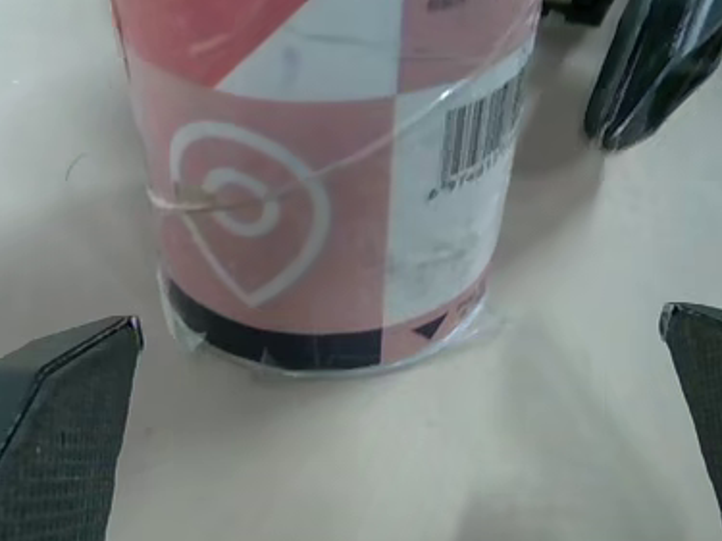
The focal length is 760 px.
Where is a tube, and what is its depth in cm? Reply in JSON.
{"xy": [337, 79], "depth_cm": 8.8}
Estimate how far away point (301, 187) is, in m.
0.099
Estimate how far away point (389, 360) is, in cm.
12.4
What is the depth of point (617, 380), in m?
0.125
